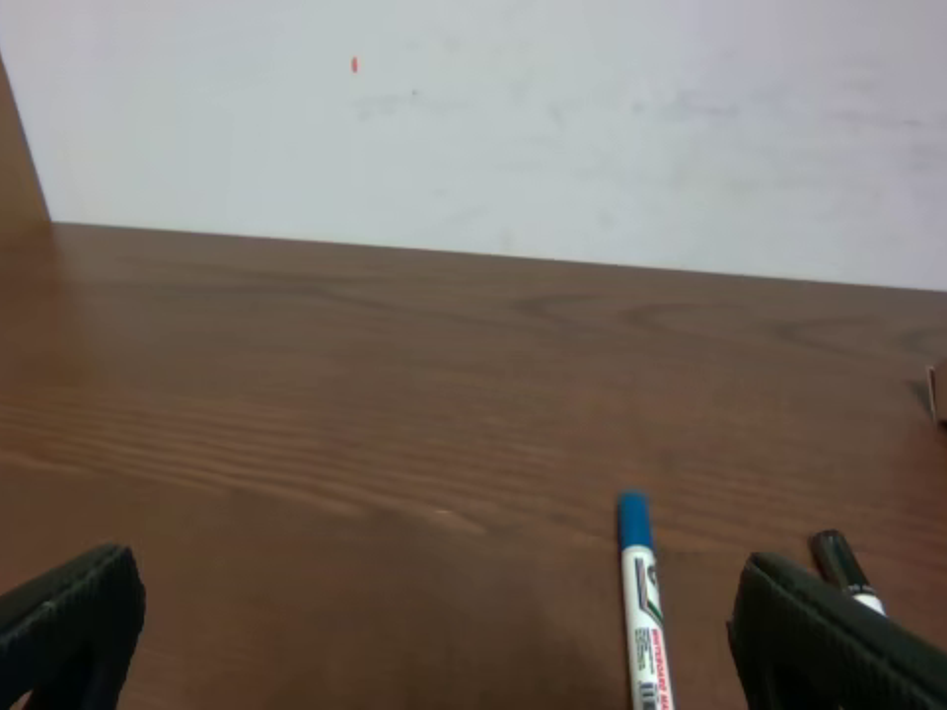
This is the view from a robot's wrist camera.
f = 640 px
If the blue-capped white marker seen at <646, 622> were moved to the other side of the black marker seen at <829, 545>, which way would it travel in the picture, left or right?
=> right
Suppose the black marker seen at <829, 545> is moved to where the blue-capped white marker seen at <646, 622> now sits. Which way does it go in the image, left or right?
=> left
